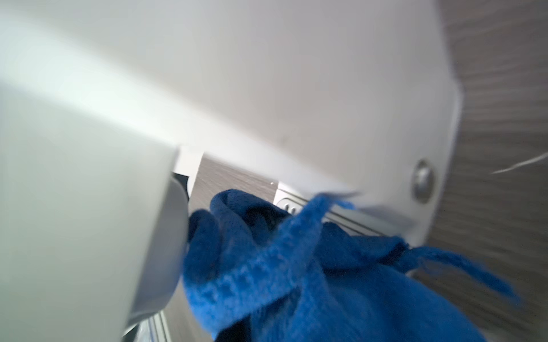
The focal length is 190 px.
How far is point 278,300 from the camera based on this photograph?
60mm

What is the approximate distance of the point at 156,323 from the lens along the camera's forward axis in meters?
0.420

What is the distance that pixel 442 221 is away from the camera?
119mm

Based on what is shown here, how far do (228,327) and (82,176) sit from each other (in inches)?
2.22

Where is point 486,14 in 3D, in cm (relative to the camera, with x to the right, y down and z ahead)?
(14.5, -9.6, 12.6)

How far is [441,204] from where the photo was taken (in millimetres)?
121

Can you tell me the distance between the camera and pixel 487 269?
0.333ft

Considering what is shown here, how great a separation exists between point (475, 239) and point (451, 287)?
29mm

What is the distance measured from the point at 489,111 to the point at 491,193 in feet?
0.151

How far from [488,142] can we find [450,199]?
3.6 centimetres

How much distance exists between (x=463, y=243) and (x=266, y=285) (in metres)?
0.127

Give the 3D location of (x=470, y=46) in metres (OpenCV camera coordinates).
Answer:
(0.138, -0.078, 0.128)

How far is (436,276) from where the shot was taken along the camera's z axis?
11.5 centimetres

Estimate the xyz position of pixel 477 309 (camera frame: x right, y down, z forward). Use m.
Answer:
(0.113, 0.068, 0.101)

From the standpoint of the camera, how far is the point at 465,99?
0.124 meters

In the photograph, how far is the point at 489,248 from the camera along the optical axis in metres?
0.103

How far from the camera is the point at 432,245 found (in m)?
0.120
